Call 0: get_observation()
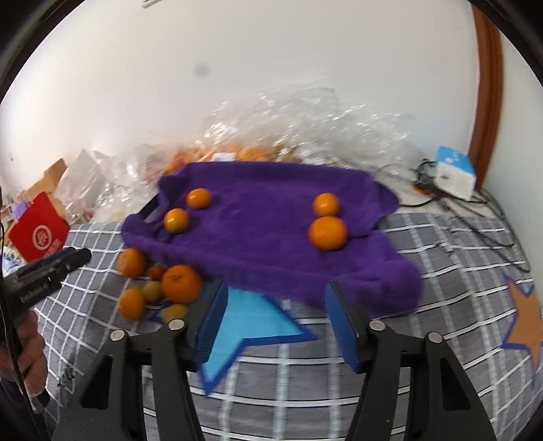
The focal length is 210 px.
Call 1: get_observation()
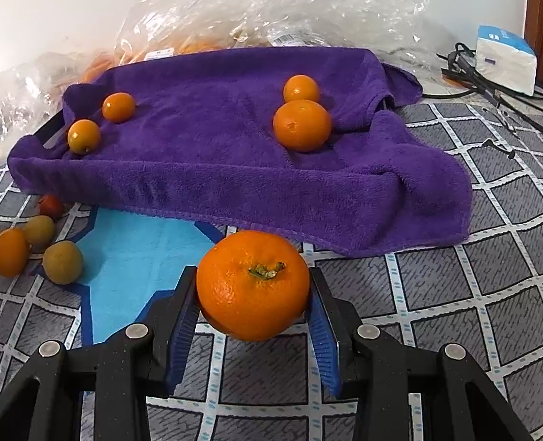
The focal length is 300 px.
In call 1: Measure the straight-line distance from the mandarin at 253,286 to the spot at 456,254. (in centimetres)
Best guess: 11.5cm.
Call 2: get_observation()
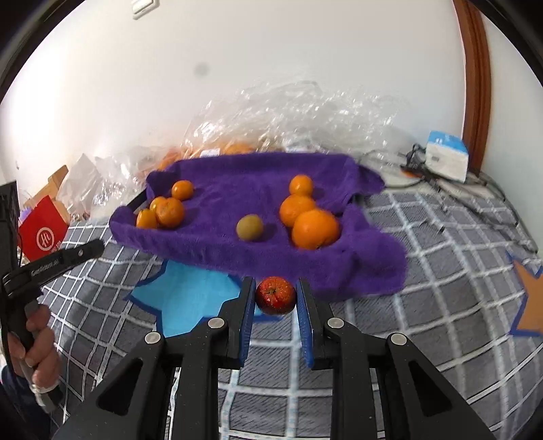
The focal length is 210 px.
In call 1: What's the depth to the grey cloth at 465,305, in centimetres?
That's 12.0cm.
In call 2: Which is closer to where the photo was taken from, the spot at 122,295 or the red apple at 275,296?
The red apple at 275,296 is nearer the lens.
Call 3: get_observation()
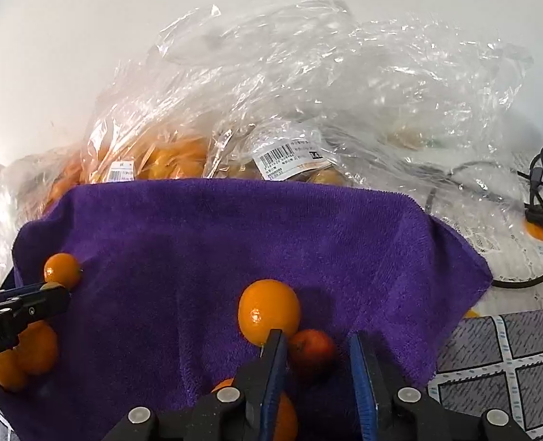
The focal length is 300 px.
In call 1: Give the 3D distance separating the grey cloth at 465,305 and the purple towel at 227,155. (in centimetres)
Somewhere around 17.8cm.
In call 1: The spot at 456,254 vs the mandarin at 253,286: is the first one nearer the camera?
no
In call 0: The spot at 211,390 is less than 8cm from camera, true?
no
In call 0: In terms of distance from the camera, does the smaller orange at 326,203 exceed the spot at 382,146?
no
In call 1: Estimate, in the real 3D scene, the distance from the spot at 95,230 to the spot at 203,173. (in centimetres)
Around 9.6cm, point to point.
